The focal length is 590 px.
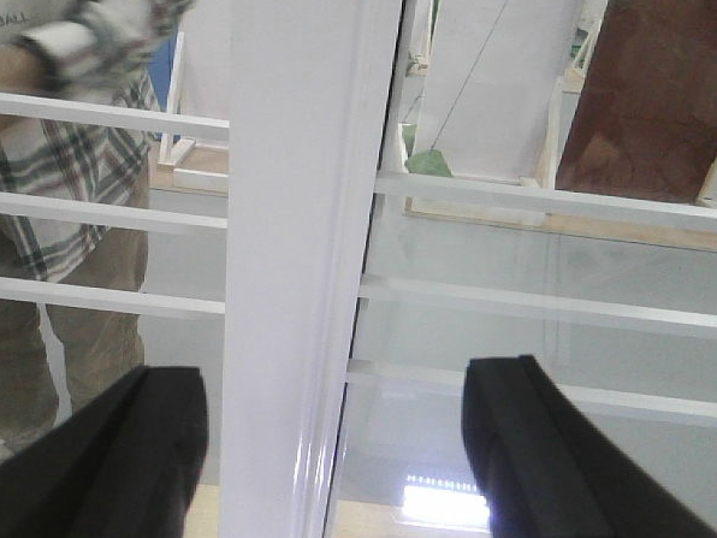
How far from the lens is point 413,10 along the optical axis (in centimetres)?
31.9

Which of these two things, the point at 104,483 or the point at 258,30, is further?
the point at 258,30

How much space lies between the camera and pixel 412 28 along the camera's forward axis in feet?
1.06

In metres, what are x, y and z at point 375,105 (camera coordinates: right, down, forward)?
(0.009, -0.083, 0.299)

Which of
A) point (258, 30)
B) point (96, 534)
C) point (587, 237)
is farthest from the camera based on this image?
point (587, 237)

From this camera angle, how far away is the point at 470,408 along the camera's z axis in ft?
0.37

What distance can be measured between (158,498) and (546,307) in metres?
0.32

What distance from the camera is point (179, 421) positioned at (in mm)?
99

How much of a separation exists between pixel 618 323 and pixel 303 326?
0.19 metres

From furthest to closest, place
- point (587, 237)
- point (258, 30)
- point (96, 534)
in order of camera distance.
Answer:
1. point (587, 237)
2. point (258, 30)
3. point (96, 534)

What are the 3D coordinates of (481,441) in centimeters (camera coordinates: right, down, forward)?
(2.1, 3.0, 10.6)

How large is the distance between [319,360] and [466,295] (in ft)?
0.33

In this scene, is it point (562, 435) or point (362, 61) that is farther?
point (362, 61)

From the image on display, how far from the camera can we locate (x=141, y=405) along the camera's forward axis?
0.10 m

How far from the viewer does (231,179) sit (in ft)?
1.05

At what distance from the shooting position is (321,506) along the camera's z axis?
43.8 cm

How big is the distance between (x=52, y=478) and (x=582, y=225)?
33.8 centimetres

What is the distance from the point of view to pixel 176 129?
37.8cm

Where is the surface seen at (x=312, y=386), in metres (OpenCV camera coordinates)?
(-0.030, 0.077, 0.388)

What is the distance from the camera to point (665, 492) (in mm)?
87

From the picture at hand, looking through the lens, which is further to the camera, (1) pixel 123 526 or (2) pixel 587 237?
(2) pixel 587 237

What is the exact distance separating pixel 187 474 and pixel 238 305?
26.2 cm

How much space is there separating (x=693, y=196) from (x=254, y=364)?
0.29 meters
